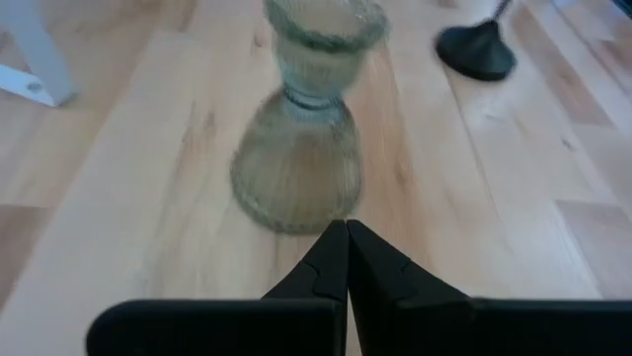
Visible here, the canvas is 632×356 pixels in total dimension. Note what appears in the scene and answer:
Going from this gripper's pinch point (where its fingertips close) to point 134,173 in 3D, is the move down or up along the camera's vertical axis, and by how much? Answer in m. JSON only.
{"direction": "up", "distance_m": 0.023}

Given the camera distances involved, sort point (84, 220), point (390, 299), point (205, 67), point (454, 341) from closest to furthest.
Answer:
point (454, 341)
point (390, 299)
point (84, 220)
point (205, 67)

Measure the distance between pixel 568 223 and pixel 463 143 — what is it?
0.244ft

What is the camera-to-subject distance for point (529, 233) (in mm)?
175

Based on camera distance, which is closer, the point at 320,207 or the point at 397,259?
the point at 397,259

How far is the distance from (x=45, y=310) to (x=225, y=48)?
0.18 metres

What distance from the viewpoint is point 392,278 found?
67 millimetres

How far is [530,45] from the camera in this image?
30.0 cm

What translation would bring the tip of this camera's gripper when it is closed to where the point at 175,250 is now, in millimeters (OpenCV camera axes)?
(-74, 12, 32)

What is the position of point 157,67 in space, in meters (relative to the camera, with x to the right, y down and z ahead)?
(-0.104, -0.073, 0.205)

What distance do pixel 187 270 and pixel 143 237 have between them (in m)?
0.03

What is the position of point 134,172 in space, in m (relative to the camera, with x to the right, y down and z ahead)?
(-0.092, -0.004, 0.159)

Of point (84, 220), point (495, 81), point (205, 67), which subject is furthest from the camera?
point (495, 81)

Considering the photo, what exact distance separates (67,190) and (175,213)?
0.167 feet

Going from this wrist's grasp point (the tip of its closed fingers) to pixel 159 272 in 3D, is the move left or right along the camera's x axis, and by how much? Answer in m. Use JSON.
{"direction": "left", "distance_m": 0.078}

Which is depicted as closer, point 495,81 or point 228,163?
point 228,163

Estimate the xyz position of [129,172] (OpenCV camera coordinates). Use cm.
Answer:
(-9.4, -0.4, 15.9)

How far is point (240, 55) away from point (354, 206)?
138mm

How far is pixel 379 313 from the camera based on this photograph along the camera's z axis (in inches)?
2.66

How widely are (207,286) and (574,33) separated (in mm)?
420

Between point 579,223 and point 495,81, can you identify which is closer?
point 579,223

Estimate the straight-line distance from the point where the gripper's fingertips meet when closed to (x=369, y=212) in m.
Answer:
0.06

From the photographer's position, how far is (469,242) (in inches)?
6.55

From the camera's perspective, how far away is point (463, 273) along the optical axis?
156mm

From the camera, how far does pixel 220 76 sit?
0.687 ft

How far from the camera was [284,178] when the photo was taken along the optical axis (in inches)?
5.77

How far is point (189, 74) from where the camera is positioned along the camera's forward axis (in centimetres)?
20.6
